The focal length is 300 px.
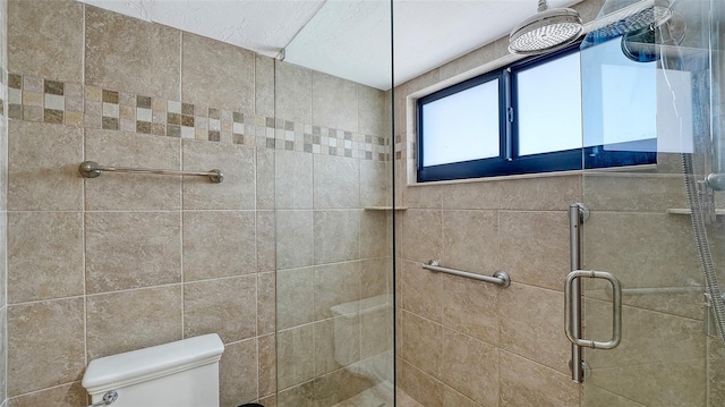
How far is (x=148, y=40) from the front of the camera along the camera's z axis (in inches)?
48.6

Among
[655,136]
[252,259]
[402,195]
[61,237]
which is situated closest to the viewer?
[655,136]

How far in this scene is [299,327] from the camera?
4.57ft

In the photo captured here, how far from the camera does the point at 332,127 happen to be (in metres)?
1.18

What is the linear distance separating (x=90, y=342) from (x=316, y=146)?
112cm

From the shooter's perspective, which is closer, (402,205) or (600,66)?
(600,66)

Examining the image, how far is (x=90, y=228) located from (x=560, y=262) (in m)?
1.83

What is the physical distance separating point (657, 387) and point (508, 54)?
4.56ft

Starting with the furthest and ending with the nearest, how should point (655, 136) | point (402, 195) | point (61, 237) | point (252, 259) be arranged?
point (402, 195)
point (252, 259)
point (61, 237)
point (655, 136)

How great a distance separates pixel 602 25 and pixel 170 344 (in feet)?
6.41

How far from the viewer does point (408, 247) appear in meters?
1.95

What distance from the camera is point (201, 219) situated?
52.2 inches

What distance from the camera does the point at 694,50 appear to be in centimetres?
78

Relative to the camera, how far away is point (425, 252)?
6.02ft

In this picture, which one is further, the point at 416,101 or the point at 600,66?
the point at 416,101

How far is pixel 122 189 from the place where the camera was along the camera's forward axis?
1182 millimetres

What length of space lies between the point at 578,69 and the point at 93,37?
195cm

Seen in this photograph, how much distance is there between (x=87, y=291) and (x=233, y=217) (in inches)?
22.6

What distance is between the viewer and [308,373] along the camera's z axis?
1.35 m

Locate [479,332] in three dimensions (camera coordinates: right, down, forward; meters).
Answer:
(0.60, 0.66, 1.53)

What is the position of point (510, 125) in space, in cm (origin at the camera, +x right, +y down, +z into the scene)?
(76, -40, 156)

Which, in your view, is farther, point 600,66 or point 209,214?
point 209,214

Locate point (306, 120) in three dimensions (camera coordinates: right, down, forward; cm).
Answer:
(-24, -36, 130)
